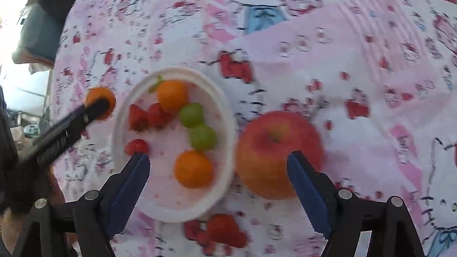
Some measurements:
Scanning the photo from left to right, which object comes up first: the orange at (192, 168) or the apple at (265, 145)?
a: the orange b: the apple
Answer: a
If I poke the left side of the orange at (192, 168), as seen in the image, does it move closer to the apple?
a: yes b: no
Answer: a
Suppose the planner mirrors the frame horizontally. Which side, left or right, holds the patterned cloth at (333, 4)?
a: left b: right
Answer: a
